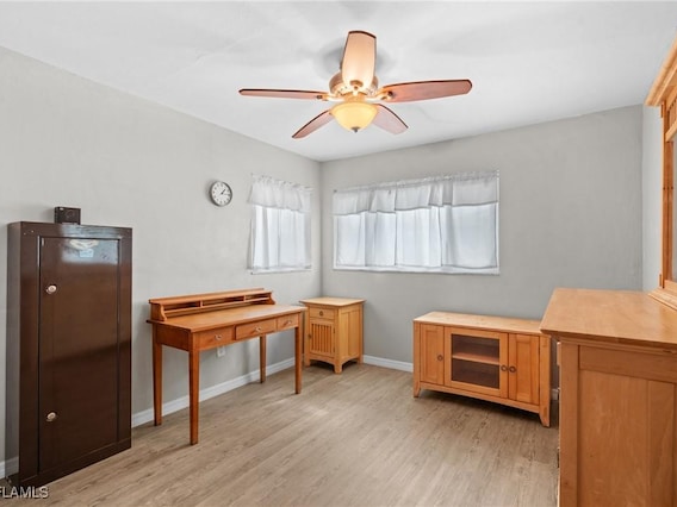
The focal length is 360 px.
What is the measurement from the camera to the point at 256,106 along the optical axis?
2953 mm

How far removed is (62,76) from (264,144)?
5.87ft

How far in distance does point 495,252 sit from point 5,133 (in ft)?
12.6

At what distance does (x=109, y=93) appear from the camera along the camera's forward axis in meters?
2.67

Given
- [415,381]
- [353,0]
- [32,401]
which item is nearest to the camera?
[353,0]

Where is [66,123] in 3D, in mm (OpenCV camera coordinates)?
(-1838, -882, 2468)

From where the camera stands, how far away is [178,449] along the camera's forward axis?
2.46 meters

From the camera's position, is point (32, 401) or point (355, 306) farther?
point (355, 306)

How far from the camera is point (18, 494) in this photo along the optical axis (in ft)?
6.60

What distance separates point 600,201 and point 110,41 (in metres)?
3.73

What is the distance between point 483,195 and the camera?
3.52 meters

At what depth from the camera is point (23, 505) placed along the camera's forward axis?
1.93 metres

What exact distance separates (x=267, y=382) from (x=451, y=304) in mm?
2073

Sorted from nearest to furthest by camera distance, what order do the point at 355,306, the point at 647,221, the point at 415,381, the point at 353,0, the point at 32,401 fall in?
the point at 353,0
the point at 32,401
the point at 647,221
the point at 415,381
the point at 355,306

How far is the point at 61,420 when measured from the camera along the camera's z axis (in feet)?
7.16

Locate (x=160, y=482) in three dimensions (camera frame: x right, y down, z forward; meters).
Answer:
(-1.03, 1.33, 2.10)

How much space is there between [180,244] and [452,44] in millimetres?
2555

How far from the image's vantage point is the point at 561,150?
124 inches

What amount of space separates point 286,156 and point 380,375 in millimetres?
2694

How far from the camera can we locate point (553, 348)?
295 centimetres

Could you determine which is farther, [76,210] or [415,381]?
[415,381]

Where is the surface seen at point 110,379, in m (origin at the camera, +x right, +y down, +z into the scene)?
(-1.51, 0.83, 2.41)

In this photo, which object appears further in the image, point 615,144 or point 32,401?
point 615,144
